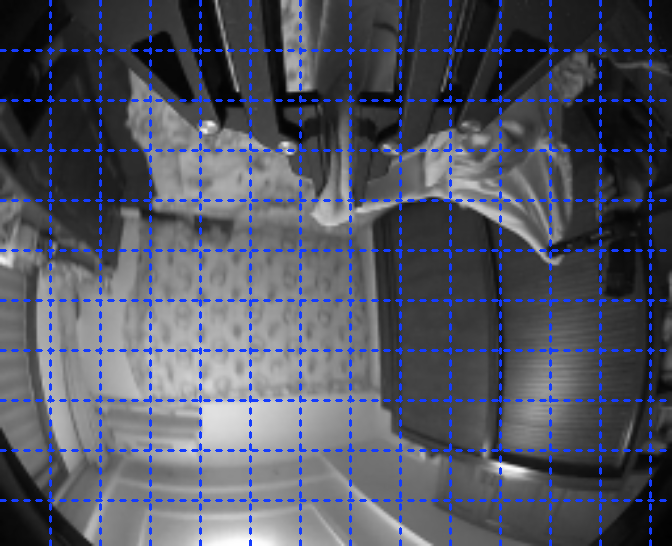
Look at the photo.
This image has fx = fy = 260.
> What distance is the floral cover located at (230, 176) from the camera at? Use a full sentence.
The camera is 3.6 feet from the floral cover located at (230, 176).
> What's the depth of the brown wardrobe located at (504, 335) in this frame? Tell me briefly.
Roughly 3.0 feet.
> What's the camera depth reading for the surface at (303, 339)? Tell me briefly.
Depth: 7.3 feet.
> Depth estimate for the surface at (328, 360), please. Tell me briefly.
It's 7.5 feet away.
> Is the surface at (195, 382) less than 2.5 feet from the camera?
no
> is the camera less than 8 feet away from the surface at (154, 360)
yes
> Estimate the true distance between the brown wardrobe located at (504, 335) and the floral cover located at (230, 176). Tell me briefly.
Roughly 4.6 feet in a straight line.
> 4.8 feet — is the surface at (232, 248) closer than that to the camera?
no
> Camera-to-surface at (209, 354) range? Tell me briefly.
It's about 6.0 feet away.
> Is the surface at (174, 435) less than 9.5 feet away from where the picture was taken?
yes
